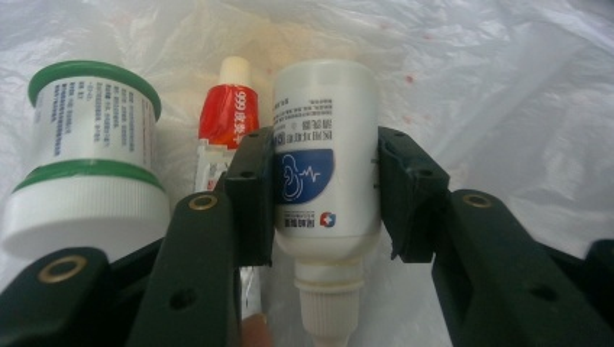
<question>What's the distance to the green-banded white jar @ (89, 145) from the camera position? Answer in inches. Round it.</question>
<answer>Depth: 3 inches.</answer>
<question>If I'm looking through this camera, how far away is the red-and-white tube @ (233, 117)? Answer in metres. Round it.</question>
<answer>I'd say 0.12 metres.</answer>
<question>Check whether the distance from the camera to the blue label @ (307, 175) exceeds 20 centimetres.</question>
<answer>No</answer>
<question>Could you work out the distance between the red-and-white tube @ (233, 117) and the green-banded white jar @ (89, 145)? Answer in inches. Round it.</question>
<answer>Around 2 inches, point to point.</answer>
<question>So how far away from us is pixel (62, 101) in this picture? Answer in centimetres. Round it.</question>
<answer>Estimated at 9 centimetres.</answer>
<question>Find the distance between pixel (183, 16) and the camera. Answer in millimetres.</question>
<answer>153 millimetres from the camera.</answer>
